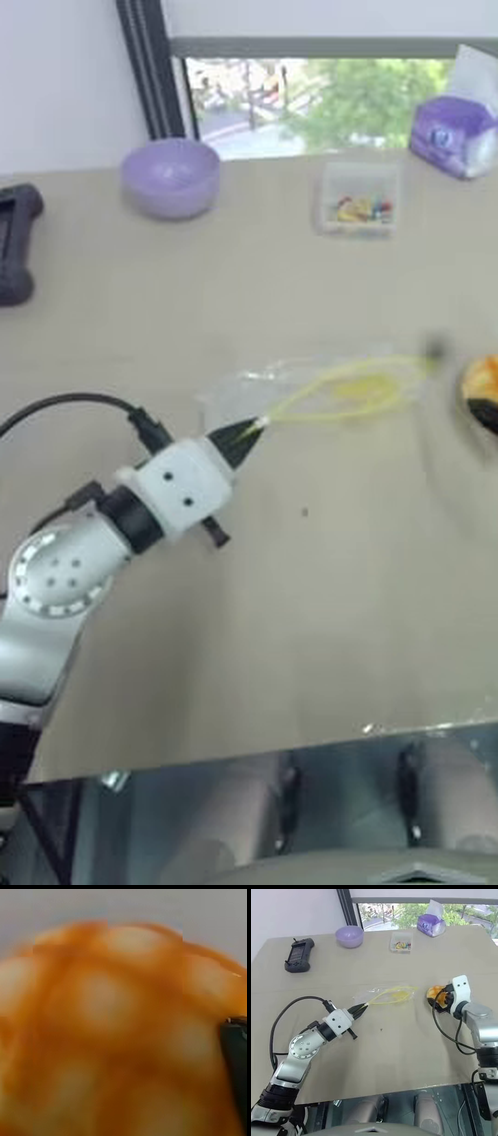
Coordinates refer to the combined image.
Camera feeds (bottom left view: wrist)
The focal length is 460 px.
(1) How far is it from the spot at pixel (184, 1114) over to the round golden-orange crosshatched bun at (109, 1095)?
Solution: 0.014 m
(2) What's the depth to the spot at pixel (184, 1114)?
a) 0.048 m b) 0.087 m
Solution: b)
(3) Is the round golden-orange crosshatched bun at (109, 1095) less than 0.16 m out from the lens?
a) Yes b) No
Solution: a)
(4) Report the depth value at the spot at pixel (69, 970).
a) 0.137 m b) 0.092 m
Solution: b)
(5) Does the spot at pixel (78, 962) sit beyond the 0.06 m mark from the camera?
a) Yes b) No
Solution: a)
